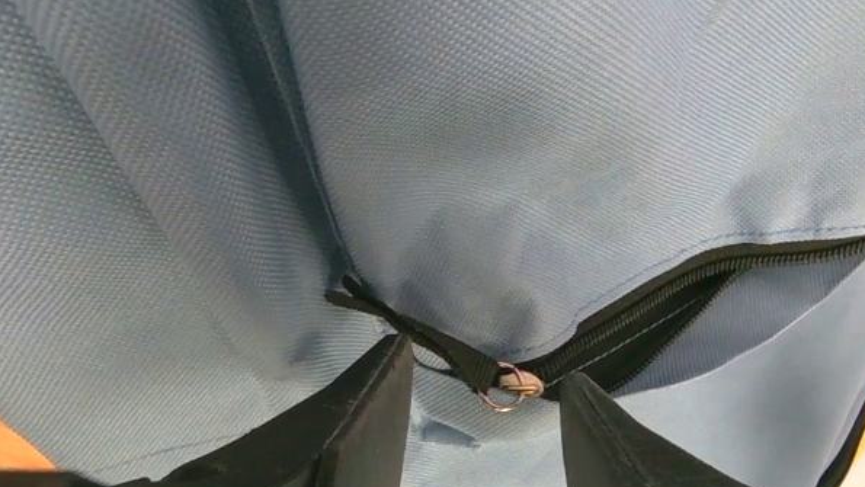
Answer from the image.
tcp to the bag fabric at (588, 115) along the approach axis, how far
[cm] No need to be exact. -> 3 cm
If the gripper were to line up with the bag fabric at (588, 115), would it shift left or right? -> right
